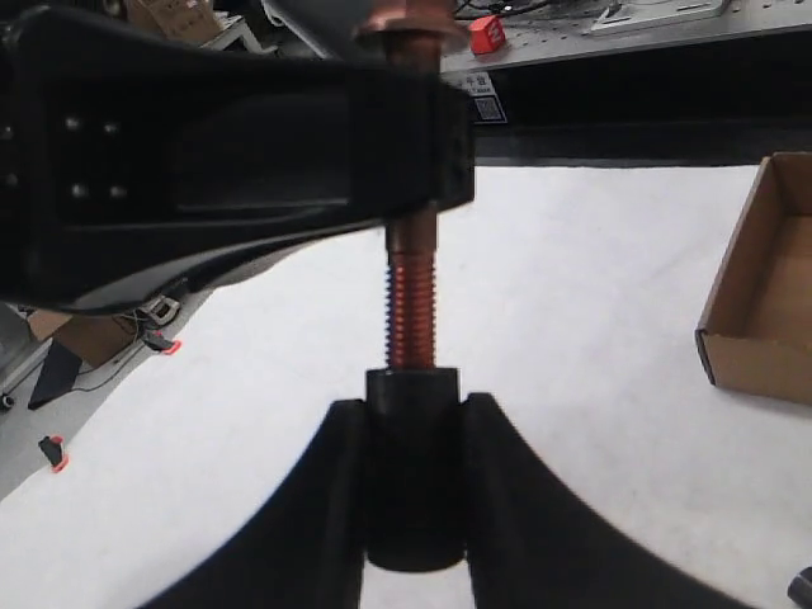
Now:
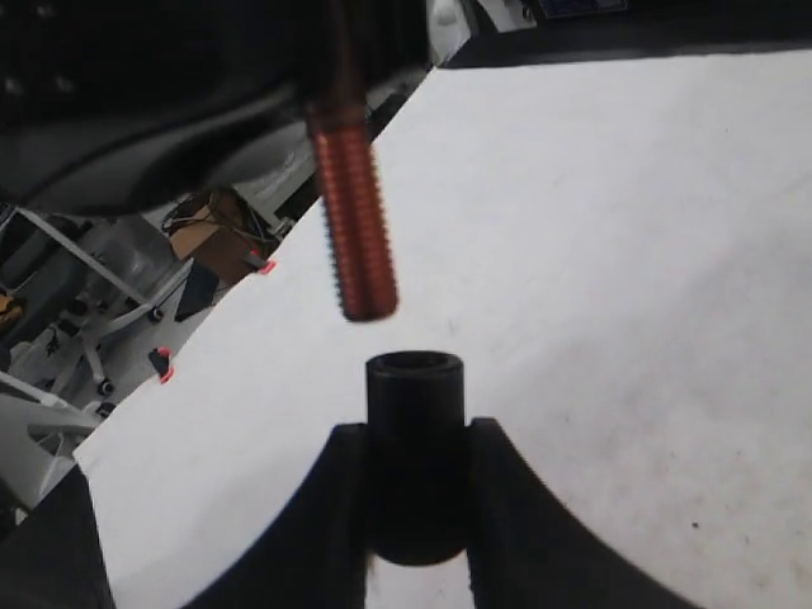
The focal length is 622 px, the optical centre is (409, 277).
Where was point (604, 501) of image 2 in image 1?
hidden
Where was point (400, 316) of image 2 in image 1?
[319, 392]
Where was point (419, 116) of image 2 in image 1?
hidden
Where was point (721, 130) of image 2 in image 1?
[591, 228]
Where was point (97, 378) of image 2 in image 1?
out of view
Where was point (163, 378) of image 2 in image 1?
[56, 467]
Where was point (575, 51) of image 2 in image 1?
hidden
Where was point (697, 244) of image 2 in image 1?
[580, 322]
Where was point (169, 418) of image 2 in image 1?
[65, 509]
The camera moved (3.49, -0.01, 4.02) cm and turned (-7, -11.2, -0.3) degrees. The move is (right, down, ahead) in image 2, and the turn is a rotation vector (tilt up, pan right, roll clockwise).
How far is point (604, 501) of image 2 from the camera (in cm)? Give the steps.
Same point in image 1: hidden, so can't triangulate
Estimated depth: about 30.6 cm
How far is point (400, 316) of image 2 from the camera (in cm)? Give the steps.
Same point in image 1: (319, 392)
Lens distortion: small
Without the rotation = (319, 392) rotated by (7, 11.2, 0.3) degrees = (441, 314)
Shift in x = 441 - 400 = 41 px
Pixels from centre = 441 - 409 = 32 px
Depth = (focal length * move right - pixels from centre * move ahead) / shift = (622 * 3.49 - 32 * 4.02) / 41 = (2170.78 - 128.64) / 41 = 2042.14 / 41 = 49.8 cm
